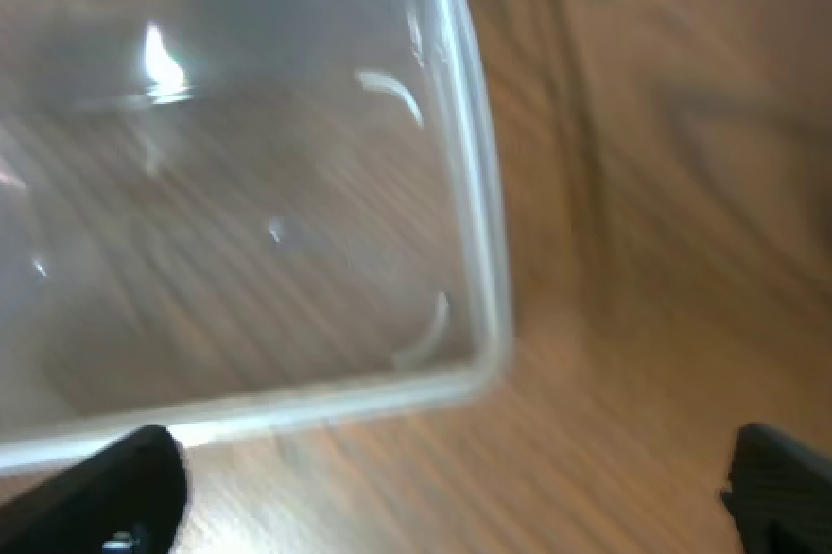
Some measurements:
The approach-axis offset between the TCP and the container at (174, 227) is 21 cm.
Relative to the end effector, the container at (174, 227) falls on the left.
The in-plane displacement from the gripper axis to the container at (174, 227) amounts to 13 cm to the left and 4 cm down.
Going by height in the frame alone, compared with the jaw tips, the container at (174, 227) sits higher.
